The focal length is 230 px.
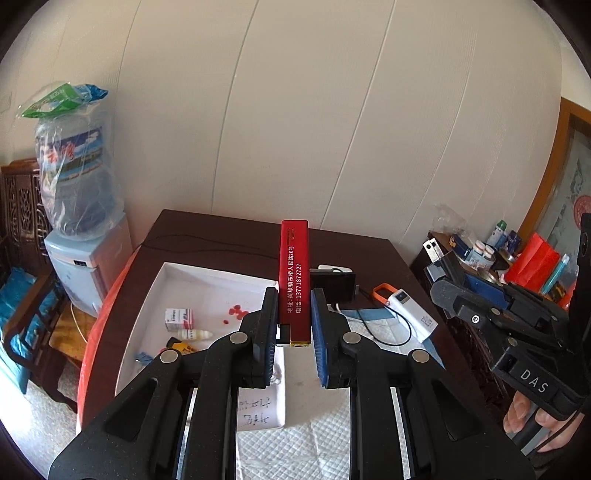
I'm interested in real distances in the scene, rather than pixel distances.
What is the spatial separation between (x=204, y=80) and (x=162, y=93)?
0.131 meters

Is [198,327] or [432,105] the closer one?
[198,327]

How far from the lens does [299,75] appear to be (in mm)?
514

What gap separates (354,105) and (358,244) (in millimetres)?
462

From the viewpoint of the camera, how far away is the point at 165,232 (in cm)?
55.6

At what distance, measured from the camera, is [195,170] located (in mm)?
637

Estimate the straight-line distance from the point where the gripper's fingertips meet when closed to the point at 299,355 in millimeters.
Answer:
306

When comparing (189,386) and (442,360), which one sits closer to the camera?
(189,386)

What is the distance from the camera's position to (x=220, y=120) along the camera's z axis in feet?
1.847

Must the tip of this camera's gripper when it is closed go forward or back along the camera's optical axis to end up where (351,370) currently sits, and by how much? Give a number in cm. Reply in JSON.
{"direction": "back", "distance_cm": 6.3}

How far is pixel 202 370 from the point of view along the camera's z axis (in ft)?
0.198

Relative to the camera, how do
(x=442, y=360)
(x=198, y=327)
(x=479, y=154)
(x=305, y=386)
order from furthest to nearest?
(x=479, y=154), (x=442, y=360), (x=198, y=327), (x=305, y=386)

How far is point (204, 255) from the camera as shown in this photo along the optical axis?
0.531 metres

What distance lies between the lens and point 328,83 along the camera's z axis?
0.535 meters

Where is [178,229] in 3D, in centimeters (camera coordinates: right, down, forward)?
(-31.9, -3.4, 58.3)

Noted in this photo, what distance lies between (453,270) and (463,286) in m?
0.018

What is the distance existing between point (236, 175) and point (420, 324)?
65.9 cm

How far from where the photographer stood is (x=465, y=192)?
807mm

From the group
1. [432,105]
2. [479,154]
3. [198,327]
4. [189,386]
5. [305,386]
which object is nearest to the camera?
[189,386]

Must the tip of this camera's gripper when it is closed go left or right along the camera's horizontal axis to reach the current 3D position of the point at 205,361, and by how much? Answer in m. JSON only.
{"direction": "left", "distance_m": 0.029}

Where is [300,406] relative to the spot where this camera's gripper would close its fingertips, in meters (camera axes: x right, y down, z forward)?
(0.012, 0.232, 0.168)

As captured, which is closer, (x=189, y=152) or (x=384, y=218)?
(x=189, y=152)

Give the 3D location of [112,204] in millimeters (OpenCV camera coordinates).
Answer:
(-545, -113, 522)

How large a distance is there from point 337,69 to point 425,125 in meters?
0.366

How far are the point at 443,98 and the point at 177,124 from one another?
89.8 centimetres

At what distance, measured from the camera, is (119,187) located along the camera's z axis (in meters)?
0.554

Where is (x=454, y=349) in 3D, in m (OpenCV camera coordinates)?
(0.440, 0.293, 0.454)
